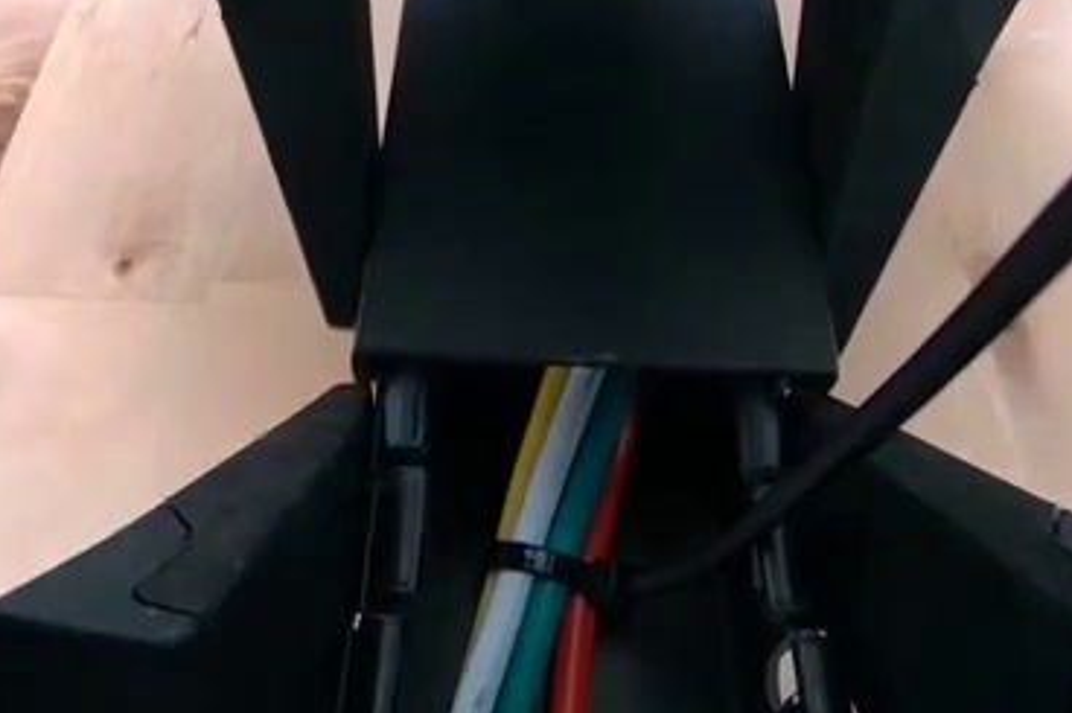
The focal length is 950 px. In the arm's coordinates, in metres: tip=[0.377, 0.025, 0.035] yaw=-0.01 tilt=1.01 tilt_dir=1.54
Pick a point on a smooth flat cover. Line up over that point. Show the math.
Smooth flat cover: pixel (589, 65)
Going straight down, the gripper lands at: (595, 437)
Error right in the image ≈ 0.000 m
Error up in the image ≈ 0.044 m
Image right, in the arm's axes = (cos(yaw), sin(yaw)) = (cos(-0.01), sin(-0.01)) = (1.000, -0.010)
Image up, in the arm's axes = (-sin(yaw), cos(yaw)) = (0.010, 1.000)
Move = error right * image right + error up * image up = 0.000 * (1.000, -0.010) + 0.044 * (0.010, 1.000) = (0.000, 0.044) m
New position = tip + move = (0.377, 0.025) + (0.000, 0.044) = (0.377, 0.069) m
Length of the move = sqrt(0.000^2 + 0.044^2) = 0.044 m
Lined up before moving (within 0.02 m)? 0.044 >= 0.02, so no
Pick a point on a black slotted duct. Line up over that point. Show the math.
Black slotted duct: pixel (400, 472)
Going straight down, the gripper lands at: (595, 437)
Error right in the image ≈ -0.022 m
Error up in the image ≈ -0.008 m
Image right, in the arm's axes = (cos(yaw), sin(yaw)) = (cos(-0.01), sin(-0.01)) = (1.000, -0.010)
Image up, in the arm's axes = (-sin(yaw), cos(yaw)) = (0.010, 1.000)
Move = error right * image right + error up * image up = -0.022 * (1.000, -0.010) + (-0.008) * (0.010, 1.000) = (-0.022, -0.008) m
New position = tip + move = (0.377, 0.025) + (-0.022, -0.008) = (0.355, 0.017) m
Length of the move = sqrt((-0.022)^2 + (-0.008)^2) = 0.023 m
Lined up before moving (within 0.02 m)? 0.023 >= 0.02, so no
